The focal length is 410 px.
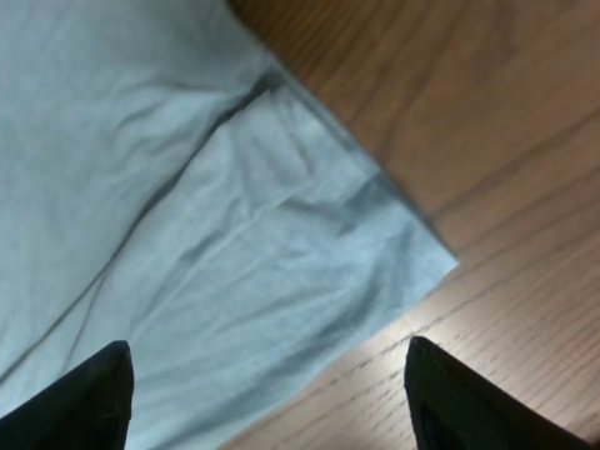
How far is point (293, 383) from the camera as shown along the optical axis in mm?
237

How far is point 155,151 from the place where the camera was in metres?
0.20

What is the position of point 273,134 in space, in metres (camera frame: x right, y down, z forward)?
(-0.014, -0.045, 0.202)

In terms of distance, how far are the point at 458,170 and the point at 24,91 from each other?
224 millimetres

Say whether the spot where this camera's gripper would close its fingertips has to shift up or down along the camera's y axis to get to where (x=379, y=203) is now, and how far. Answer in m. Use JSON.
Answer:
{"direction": "up", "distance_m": 0.046}

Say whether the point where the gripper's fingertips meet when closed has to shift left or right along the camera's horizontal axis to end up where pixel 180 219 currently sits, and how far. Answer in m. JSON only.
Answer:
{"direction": "left", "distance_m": 0.056}

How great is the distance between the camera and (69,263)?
0.722 ft

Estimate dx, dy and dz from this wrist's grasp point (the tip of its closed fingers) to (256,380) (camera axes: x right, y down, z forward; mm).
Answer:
(-17, 57, 142)

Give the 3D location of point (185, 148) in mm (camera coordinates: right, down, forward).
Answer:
(-59, -39, 204)

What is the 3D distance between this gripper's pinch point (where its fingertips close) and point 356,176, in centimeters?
13.2

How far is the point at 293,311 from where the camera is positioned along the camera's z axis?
0.740 feet

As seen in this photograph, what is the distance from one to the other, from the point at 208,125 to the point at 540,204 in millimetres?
170

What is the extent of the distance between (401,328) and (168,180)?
0.490ft

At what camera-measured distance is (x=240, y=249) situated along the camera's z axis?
8.53 inches

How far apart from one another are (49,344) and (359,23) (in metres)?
0.25

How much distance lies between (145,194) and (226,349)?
0.326 ft

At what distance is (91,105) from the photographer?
0.20 meters

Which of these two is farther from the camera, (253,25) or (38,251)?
(38,251)

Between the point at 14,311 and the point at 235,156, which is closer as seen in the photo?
the point at 235,156

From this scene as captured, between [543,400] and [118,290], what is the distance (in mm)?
247

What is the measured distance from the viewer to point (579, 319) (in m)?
0.23

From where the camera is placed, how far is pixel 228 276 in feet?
0.72

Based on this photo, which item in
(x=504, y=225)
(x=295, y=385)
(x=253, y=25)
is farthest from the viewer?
(x=295, y=385)

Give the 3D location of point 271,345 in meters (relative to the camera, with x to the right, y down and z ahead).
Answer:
(-0.016, 0.069, 0.231)

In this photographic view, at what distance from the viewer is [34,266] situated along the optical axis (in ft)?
0.72

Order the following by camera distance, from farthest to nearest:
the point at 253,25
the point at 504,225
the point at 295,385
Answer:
1. the point at 295,385
2. the point at 504,225
3. the point at 253,25
